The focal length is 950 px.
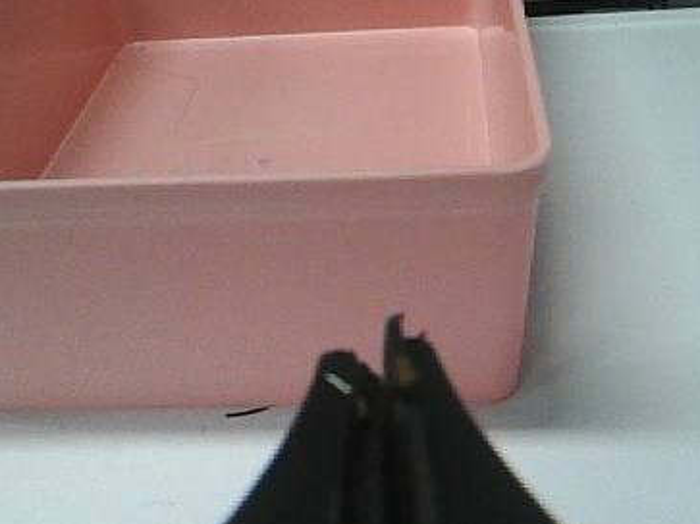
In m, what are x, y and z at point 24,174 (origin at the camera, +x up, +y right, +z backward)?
(0.042, -0.154, -0.452)

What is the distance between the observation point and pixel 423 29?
56.1cm

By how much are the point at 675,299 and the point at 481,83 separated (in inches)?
7.20

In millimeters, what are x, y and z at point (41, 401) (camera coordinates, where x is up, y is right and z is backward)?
(-48, -107, -340)

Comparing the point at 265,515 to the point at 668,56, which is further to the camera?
the point at 668,56

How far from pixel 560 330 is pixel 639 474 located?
6.7 cm

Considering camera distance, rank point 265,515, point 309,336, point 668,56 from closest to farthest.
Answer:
point 265,515
point 309,336
point 668,56

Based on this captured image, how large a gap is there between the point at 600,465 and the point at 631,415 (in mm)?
24

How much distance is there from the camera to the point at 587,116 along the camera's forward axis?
47.8cm

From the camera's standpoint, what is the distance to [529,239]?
0.925ft

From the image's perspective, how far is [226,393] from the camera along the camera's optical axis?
33.2 cm

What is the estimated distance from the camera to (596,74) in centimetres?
51.1

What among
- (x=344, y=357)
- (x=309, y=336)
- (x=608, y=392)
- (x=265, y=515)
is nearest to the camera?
(x=265, y=515)

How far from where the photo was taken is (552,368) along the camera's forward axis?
0.343 metres

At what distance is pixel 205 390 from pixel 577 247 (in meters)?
0.165

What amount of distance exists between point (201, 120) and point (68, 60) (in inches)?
3.13

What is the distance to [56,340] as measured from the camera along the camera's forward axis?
12.55 inches

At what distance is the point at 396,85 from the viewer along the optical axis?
0.511 meters

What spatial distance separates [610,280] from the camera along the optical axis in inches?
14.86

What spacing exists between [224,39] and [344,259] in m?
0.328

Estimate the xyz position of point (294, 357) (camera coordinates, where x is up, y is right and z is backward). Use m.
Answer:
(-0.031, -0.018, -0.318)

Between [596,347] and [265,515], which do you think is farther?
[596,347]

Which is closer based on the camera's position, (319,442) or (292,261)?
(319,442)
